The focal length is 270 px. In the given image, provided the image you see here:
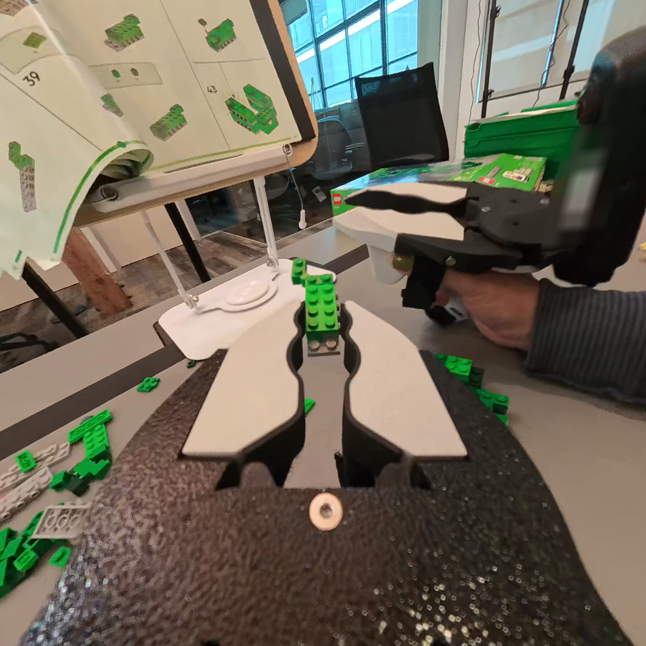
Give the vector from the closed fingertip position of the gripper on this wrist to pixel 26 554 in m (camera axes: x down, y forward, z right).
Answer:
(0.146, 0.017, -0.176)

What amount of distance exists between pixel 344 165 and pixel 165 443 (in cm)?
395.1

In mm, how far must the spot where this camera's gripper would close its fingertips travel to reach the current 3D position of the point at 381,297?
203

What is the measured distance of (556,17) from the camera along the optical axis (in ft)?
8.933

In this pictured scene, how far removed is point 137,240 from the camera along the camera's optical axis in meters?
3.120

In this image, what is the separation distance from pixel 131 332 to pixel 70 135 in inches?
10.33

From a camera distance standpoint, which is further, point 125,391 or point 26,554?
point 125,391

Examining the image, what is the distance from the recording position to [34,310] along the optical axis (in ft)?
8.223

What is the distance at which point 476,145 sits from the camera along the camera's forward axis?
560 mm

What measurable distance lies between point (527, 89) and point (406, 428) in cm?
468.2

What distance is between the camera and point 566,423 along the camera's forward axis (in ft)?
0.564

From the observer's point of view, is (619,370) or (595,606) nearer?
(595,606)

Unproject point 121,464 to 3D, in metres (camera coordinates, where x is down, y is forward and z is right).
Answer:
(0.031, 0.060, -0.045)

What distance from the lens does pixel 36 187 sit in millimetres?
180

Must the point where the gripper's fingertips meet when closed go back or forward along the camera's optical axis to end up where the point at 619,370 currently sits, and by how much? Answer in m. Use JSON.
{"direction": "forward", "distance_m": 0.022}

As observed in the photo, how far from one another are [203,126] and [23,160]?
0.505 feet

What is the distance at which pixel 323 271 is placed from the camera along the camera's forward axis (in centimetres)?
41.4

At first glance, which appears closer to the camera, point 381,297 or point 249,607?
point 249,607

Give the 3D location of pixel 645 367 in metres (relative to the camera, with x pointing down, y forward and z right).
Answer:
(0.026, 0.158, 0.188)

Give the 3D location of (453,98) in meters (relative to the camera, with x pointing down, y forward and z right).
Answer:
(-2.897, 3.496, 1.686)

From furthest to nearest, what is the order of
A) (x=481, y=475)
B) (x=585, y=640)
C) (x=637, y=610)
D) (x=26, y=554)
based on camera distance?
(x=26, y=554) > (x=637, y=610) > (x=481, y=475) > (x=585, y=640)

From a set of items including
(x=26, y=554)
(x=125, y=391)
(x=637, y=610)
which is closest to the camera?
(x=637, y=610)

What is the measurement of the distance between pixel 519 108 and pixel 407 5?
2.072 meters

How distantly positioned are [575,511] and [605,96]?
0.638 feet

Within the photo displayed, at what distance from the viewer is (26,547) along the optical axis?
16.0 cm

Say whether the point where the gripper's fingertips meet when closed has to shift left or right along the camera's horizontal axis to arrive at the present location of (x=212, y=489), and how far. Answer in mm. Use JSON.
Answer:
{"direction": "left", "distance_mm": 24}

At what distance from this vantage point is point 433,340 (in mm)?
254
